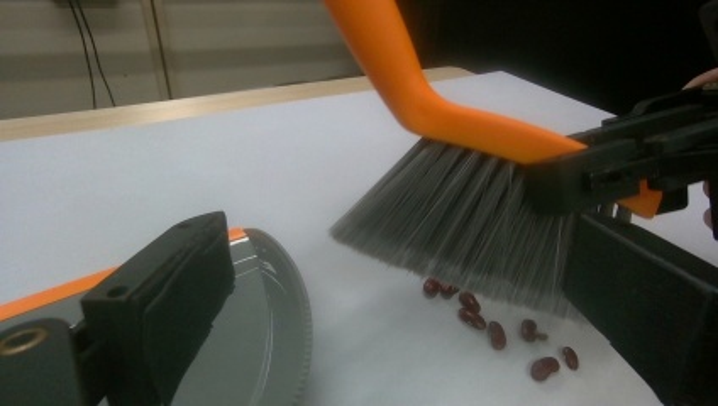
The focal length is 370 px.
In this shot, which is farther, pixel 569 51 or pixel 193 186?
pixel 569 51

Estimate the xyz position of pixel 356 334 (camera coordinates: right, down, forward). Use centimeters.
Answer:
(-0.2, 6.9, 19.3)

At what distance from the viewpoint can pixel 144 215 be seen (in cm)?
24.8

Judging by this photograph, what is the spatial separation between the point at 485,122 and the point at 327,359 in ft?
0.43

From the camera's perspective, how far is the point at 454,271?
0.16 m

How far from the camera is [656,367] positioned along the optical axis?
68mm

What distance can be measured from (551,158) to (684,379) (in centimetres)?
10.1

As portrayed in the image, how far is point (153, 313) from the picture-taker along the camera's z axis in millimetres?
57

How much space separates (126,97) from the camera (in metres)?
1.25

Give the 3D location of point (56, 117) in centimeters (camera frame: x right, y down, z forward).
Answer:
(-31.8, -9.0, 38.2)

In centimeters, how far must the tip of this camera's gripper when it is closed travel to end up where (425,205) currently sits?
4.8

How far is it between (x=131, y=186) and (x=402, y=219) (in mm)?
218

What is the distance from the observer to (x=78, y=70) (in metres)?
1.12

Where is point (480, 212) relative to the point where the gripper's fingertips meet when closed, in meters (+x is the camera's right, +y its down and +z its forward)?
(0.042, -0.004, 0.043)

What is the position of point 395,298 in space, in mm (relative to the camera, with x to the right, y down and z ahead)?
(21, 56, 215)

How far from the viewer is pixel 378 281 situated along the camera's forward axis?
224 millimetres

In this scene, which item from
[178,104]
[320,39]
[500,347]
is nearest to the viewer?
[500,347]

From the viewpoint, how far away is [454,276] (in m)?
0.16

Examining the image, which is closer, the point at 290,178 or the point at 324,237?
the point at 324,237

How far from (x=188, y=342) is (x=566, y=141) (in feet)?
0.50

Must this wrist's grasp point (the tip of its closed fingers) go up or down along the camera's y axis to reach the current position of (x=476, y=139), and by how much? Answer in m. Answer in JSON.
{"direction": "up", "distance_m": 0.034}

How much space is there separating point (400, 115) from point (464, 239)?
59 millimetres

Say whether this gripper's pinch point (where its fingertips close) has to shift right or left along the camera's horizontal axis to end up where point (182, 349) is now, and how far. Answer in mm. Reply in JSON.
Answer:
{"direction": "left", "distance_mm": 41}

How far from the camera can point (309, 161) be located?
32.8 cm

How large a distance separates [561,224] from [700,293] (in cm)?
10.0

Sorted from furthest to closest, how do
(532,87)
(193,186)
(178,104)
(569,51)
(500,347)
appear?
(569,51)
(532,87)
(178,104)
(193,186)
(500,347)

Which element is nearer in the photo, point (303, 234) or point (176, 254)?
point (176, 254)
